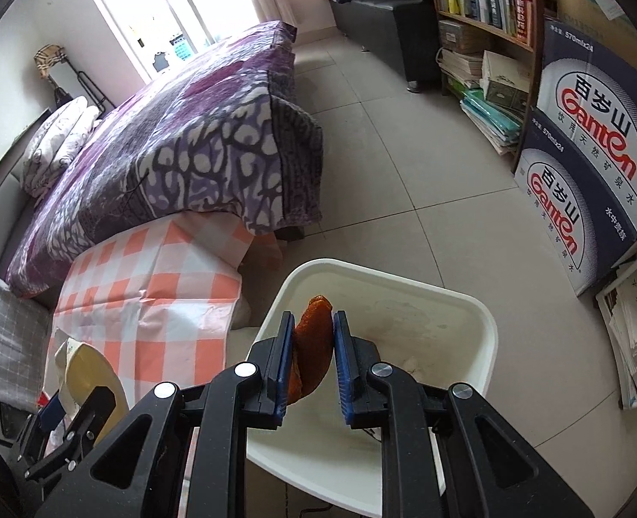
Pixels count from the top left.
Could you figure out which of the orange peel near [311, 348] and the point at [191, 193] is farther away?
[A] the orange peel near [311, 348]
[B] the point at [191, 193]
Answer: [B] the point at [191, 193]
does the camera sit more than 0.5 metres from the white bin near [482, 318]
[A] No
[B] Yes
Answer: [A] No
